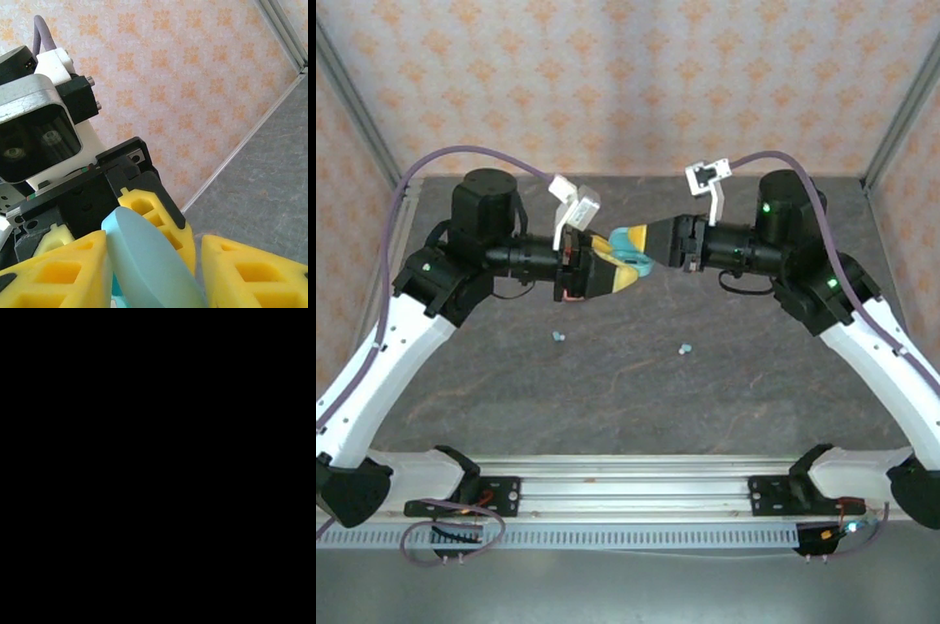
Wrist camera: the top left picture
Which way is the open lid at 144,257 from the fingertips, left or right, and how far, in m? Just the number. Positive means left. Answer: 0.005
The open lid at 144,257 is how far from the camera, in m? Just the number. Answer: 0.080
